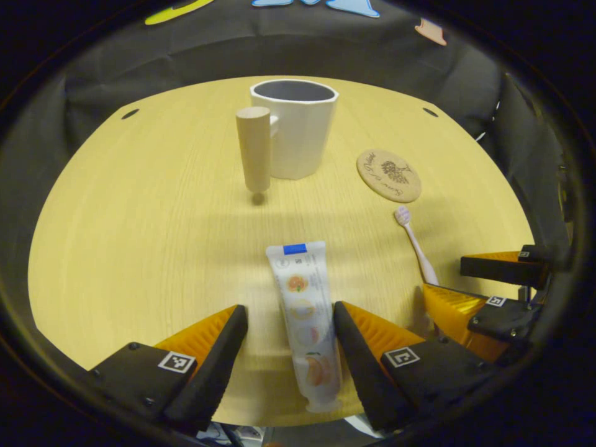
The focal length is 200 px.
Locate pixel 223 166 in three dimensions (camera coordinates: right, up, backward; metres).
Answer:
(-0.077, 0.069, -0.187)

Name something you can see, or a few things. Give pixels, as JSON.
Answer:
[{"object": "toothpaste tube", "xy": [304, 316]}]

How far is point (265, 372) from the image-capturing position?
10.4cm

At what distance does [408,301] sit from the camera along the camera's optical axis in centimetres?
13.8

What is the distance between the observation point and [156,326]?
10.6cm

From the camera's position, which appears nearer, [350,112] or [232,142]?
[232,142]

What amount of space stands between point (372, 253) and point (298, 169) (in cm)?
10.6

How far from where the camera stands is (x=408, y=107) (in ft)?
1.106

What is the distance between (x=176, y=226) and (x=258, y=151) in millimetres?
106

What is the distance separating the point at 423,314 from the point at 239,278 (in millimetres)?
165

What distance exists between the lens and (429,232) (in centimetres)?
17.1

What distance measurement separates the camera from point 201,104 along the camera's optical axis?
261 millimetres

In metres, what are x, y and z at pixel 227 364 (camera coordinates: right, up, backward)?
(-0.038, -0.090, -0.078)

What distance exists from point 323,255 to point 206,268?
92 mm

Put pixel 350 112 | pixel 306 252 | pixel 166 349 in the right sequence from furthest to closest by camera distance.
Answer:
pixel 350 112 > pixel 306 252 > pixel 166 349

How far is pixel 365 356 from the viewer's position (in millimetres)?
72

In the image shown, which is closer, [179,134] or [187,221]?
[187,221]

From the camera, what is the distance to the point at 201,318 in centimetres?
11.7
